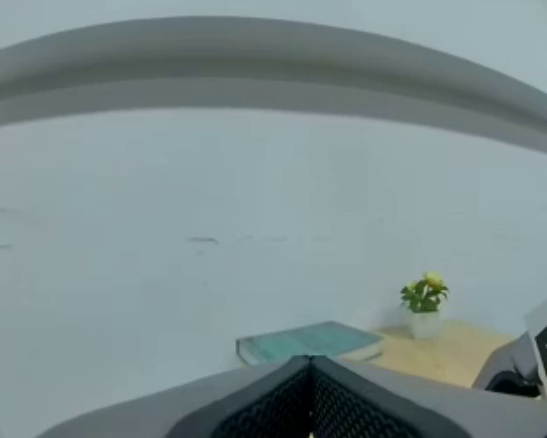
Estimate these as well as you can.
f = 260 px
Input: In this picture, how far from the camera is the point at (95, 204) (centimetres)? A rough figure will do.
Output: 64 centimetres
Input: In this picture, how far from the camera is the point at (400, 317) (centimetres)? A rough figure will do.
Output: 67 centimetres
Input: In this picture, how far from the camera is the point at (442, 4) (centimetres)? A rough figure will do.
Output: 61 centimetres
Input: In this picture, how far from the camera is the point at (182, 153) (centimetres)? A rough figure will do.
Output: 67 centimetres
